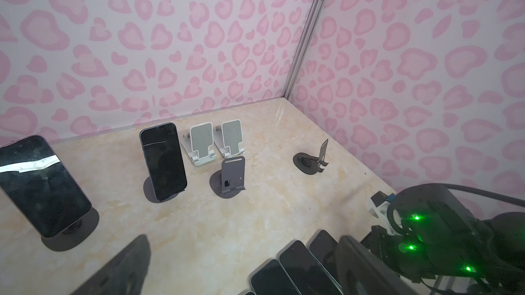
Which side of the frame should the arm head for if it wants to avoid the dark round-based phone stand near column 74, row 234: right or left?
right
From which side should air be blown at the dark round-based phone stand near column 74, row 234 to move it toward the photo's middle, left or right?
left
